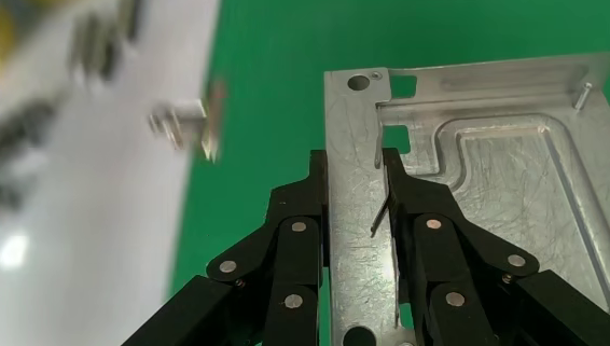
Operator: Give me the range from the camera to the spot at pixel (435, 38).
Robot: 33.6 cm
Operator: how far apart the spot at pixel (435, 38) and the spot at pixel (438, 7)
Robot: 3.1 cm
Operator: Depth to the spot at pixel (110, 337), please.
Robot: 31.8 cm
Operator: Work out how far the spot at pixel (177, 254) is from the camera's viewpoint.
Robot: 32.8 cm
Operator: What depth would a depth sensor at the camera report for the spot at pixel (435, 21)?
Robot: 34.2 cm
